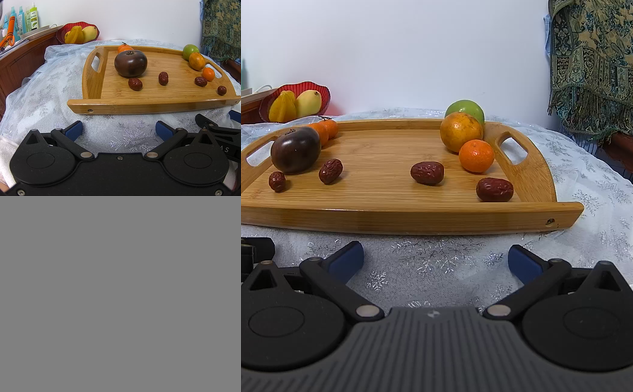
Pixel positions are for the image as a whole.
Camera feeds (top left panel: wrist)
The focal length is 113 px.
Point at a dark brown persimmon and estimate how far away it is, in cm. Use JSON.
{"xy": [130, 63], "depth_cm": 19.3}
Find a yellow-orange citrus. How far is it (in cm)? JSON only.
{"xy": [196, 61], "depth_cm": 23.7}
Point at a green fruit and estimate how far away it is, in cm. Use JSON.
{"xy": [190, 51], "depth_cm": 27.4}
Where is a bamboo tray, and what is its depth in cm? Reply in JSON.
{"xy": [150, 104], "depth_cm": 14.4}
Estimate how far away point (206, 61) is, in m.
0.272
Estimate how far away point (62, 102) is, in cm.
18.0
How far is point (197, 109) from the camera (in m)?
0.158
